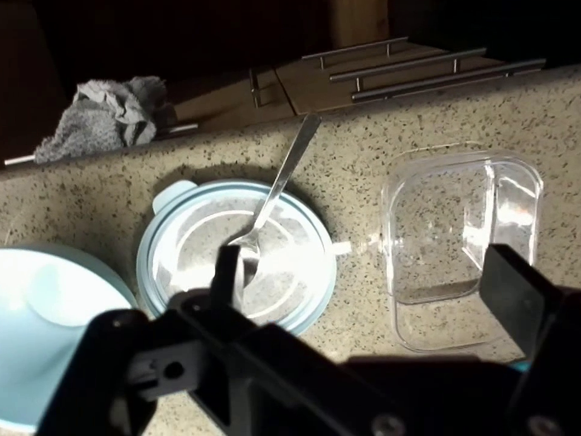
I need to know which is nearer the camera, the lid at (185, 237) or the spot at (31, 117).
Answer: the lid at (185, 237)
Which is farther out, the spot at (23, 174) or the spot at (501, 344)?
Answer: the spot at (501, 344)
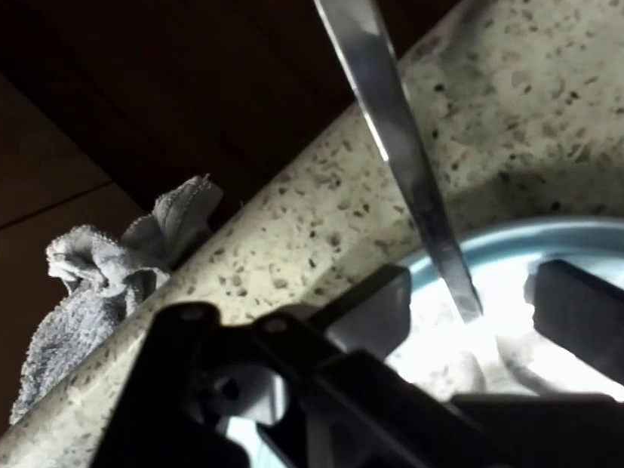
I need to know which is nearer the camera, the speckled stone desk at (584, 115) or the grey cloth at (93, 303).
Answer: the speckled stone desk
Which is farther out, the spot at (602, 115) or the spot at (100, 65)?
Answer: the spot at (100, 65)
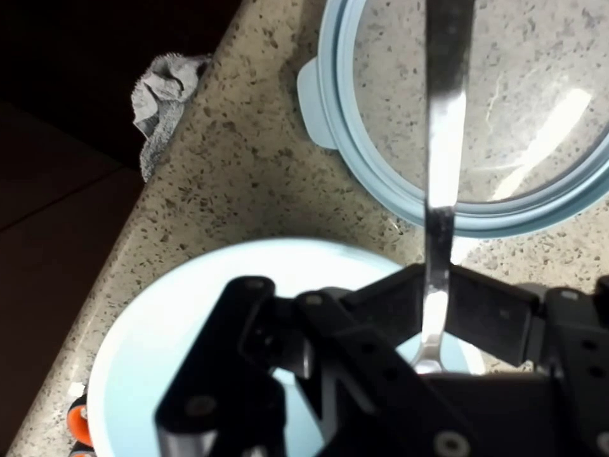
I need to know which is nearer the camera, the spot at (64, 364) or the spot at (487, 151).
Answer: the spot at (487, 151)
Which is farther out, the spot at (597, 193) or the spot at (32, 271)?
Answer: the spot at (32, 271)
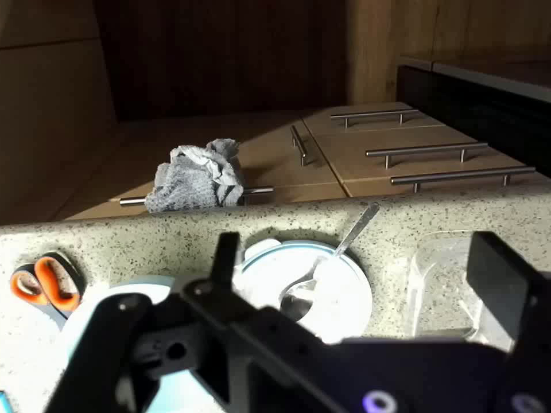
I need to know which is nearer the camera, the spot at (422, 264) or the spot at (148, 88).
Answer: the spot at (422, 264)
Which is farther out, the spot at (322, 117) or the worktop at (132, 246)?
Answer: the spot at (322, 117)
